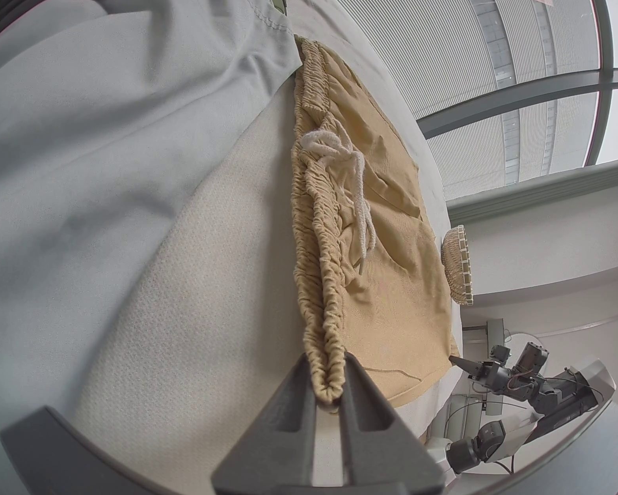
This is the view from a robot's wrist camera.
Q: what is distance of pixel (x=497, y=255) to the camera
Use inches.
A: about 56.9 in
Q: Tell me if pixel (x=421, y=256) is nearer to the camera than 8.5 in.
A: no
Q: Distance from camera to pixel (x=327, y=290): does it exceed 3 in?
A: yes
Q: I need to know: is pixel (x=226, y=358) nearer the camera than pixel (x=296, y=176) is?
A: yes
Q: How far is pixel (x=404, y=87) from me, looking through this camera (inches)?
A: about 38.6 in
Q: How far away from the viewer does pixel (x=468, y=86) sit (inches)?
A: about 32.9 in
